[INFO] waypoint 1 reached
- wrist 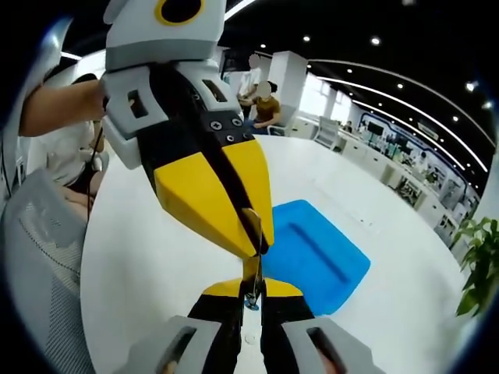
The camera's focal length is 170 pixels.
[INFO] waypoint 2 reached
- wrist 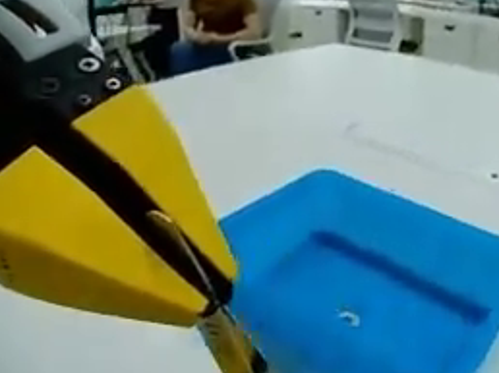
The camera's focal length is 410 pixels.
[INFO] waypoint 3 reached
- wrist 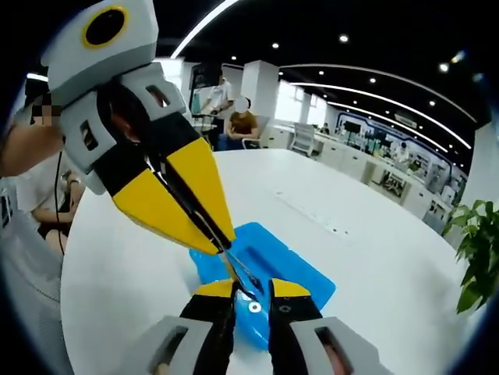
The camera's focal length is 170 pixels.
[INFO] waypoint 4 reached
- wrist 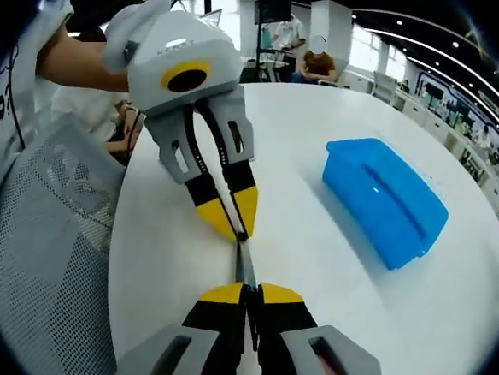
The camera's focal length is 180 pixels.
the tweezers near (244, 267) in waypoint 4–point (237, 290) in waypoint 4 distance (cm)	5.2
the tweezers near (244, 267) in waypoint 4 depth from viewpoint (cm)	13.8
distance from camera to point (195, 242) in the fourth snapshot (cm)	16.6
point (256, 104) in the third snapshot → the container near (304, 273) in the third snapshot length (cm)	404.1
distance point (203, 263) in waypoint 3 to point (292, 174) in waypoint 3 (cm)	54.3
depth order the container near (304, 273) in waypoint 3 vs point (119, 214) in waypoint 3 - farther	point (119, 214) in waypoint 3
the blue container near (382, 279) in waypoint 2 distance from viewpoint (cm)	26.4
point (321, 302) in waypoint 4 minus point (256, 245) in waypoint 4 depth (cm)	-4.2
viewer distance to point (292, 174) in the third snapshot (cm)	66.0
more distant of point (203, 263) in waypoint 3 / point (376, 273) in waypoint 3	point (376, 273) in waypoint 3
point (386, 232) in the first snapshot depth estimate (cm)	34.5
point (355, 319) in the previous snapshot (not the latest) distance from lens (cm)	16.7
